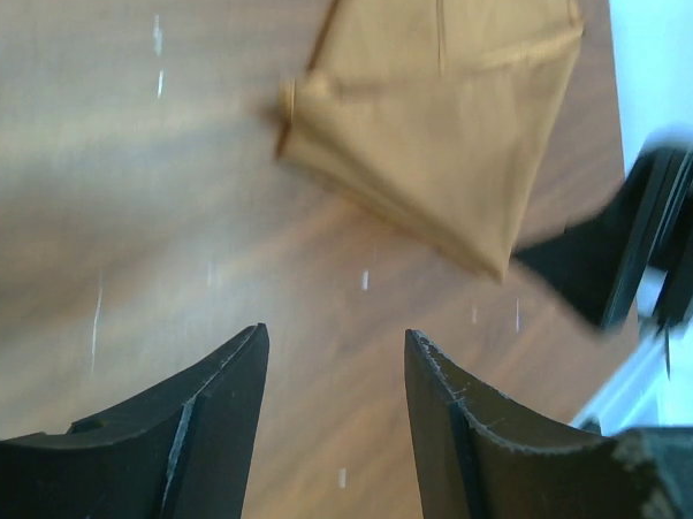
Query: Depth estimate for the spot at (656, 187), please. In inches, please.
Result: 7.2 inches
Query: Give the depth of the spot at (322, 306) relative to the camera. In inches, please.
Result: 11.3 inches
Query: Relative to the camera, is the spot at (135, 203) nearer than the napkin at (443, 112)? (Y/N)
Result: Y
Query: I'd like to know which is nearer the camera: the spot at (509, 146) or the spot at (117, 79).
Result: the spot at (117, 79)
